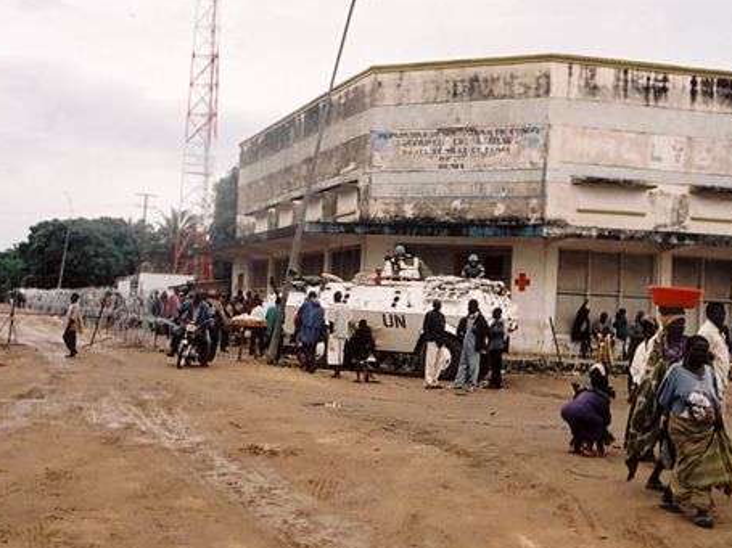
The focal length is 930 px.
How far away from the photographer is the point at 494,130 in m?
27.8

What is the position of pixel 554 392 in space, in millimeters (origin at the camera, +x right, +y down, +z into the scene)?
(4023, 2549, 20114)

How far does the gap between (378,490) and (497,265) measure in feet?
67.4

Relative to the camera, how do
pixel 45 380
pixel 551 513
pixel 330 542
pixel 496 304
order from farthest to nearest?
pixel 496 304
pixel 45 380
pixel 551 513
pixel 330 542

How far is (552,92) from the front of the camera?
27.2m

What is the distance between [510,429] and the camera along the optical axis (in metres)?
13.0

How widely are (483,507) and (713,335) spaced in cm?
292

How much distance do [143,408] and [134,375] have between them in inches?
198

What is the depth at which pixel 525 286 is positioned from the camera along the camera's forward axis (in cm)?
2765

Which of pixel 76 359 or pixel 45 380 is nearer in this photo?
pixel 45 380

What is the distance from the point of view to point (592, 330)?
27726 mm

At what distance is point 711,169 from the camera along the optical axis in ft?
92.3

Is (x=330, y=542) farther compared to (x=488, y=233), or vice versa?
(x=488, y=233)

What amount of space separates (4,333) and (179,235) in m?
41.8

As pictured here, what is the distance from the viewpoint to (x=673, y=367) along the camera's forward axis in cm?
814

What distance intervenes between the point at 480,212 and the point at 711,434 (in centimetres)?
2012

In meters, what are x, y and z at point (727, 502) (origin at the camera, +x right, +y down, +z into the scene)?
(3.28, 2.07, 8.61)

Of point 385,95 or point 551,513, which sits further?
point 385,95

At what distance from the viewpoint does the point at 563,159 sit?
27148 mm

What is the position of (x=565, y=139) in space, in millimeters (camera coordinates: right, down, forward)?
(5765, -3914, 27196)

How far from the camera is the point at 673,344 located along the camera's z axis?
936 cm

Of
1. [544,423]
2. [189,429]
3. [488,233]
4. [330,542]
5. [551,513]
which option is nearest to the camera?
[330,542]

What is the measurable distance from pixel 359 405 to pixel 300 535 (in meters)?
8.28
